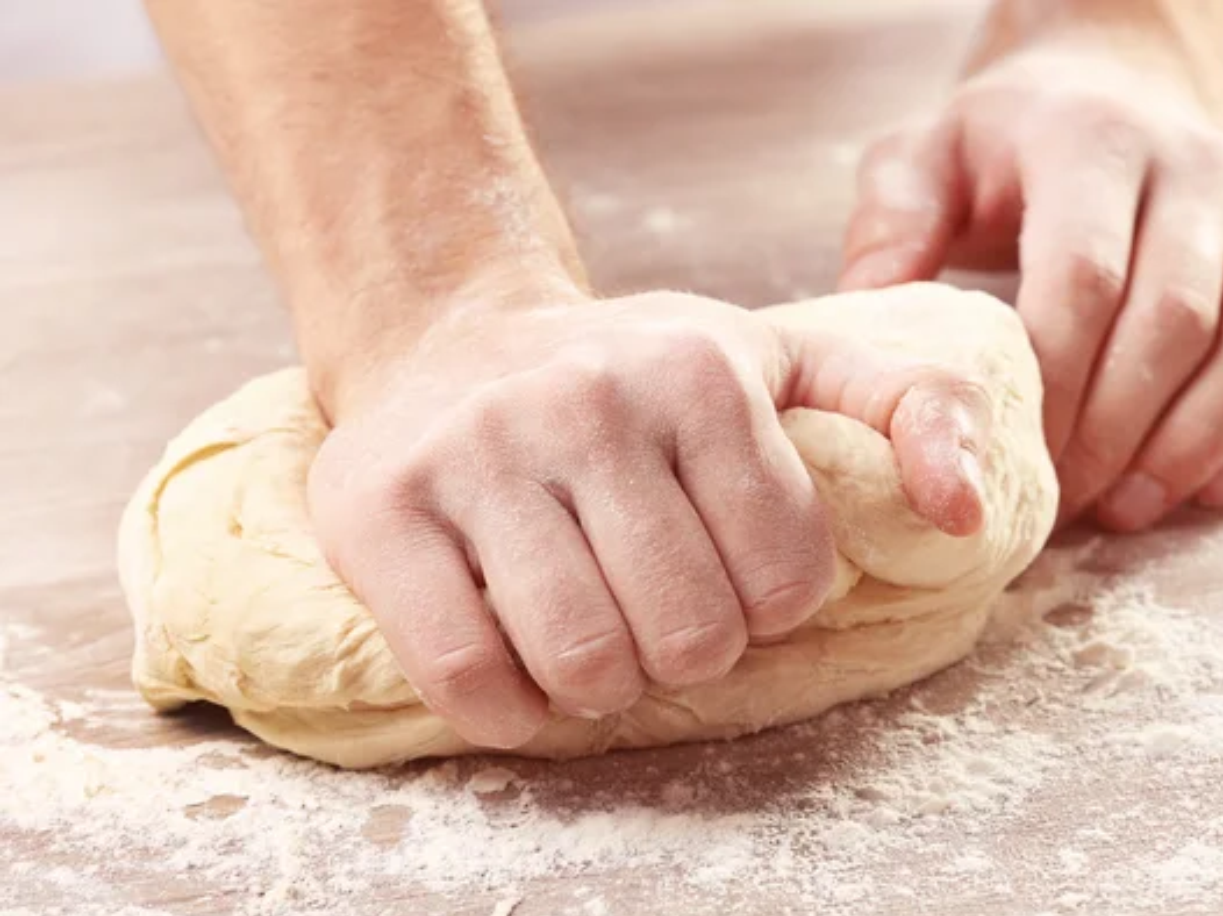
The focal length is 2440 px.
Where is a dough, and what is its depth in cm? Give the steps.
Position in the image: (349, 682)
Edges: (140, 619), (1054, 501)
Apparent size = √((1054 − 140)² + (619 − 501)²) = 922 px
Physical size ≈ 19.5 cm
Depth = focal length × physical size ÷ apparent size = 2440 × 19.5 ÷ 922 = 51.6 cm
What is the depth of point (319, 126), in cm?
54.5
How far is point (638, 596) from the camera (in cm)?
47.7
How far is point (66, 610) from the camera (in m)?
0.579
